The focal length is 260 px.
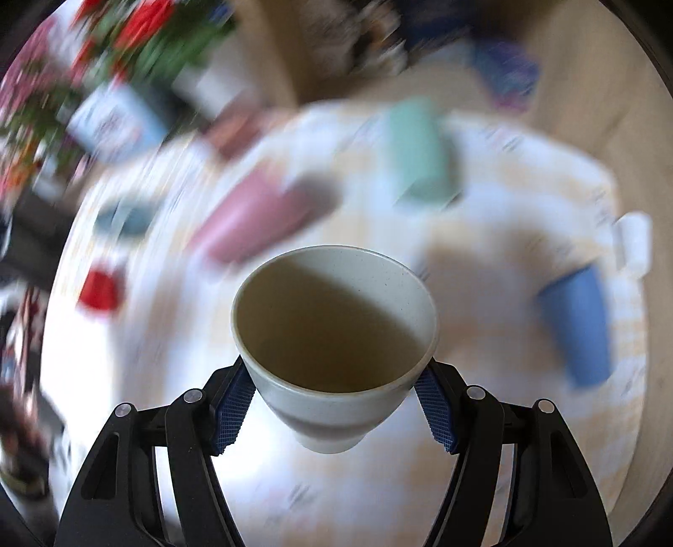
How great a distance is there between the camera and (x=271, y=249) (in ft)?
0.853

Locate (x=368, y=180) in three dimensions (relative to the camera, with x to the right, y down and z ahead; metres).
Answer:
(0.039, -0.109, 0.268)

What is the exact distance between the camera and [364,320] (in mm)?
132

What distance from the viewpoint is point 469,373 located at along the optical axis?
187mm

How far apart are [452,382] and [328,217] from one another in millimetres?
212

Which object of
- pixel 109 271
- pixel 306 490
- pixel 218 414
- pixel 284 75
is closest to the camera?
pixel 218 414

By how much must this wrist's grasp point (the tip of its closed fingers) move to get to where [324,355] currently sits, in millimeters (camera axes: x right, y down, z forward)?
(-6, 7, 17)

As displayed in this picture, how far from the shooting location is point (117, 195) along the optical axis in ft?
1.277

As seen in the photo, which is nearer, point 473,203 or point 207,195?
point 473,203

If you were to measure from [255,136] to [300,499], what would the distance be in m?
0.450

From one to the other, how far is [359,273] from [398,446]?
0.156 metres

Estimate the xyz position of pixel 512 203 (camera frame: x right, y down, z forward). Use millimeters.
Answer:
(200, -86, 230)

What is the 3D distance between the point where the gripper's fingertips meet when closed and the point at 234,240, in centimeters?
14.5

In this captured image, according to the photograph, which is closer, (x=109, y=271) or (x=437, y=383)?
(x=437, y=383)

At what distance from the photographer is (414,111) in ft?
0.687

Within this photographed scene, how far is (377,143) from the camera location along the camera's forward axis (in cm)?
28.5

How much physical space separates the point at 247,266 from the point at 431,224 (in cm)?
19.0

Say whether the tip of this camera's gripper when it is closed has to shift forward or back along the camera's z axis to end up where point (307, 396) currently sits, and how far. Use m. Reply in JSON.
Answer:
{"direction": "back", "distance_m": 0.059}

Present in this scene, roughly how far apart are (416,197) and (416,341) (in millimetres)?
161

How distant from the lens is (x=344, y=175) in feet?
0.907

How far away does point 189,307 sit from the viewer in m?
0.257

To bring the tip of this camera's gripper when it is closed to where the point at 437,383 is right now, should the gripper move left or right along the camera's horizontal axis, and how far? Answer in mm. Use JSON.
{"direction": "right", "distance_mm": 36}

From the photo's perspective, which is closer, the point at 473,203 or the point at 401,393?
the point at 401,393

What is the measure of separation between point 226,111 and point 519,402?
0.485m

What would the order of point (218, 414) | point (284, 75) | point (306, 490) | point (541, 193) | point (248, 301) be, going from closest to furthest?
point (218, 414)
point (248, 301)
point (306, 490)
point (541, 193)
point (284, 75)

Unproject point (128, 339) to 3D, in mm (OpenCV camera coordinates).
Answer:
(-273, 79, 262)

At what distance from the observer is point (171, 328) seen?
0.830 ft
